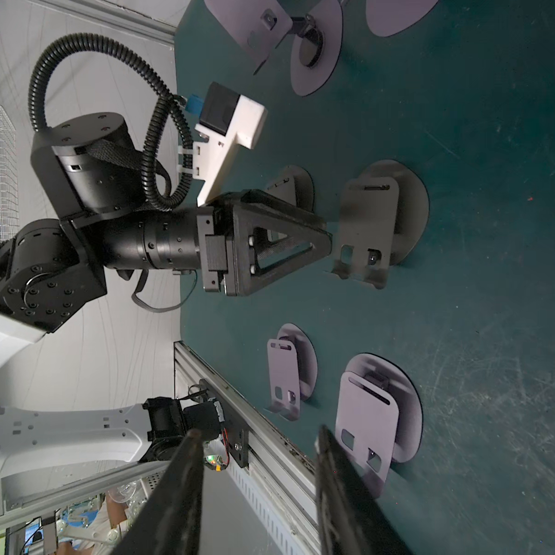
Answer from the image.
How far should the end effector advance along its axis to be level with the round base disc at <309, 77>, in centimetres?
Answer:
34.5 cm
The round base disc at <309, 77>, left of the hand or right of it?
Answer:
right
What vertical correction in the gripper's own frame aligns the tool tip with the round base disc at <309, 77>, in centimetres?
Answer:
up: 11.2 cm
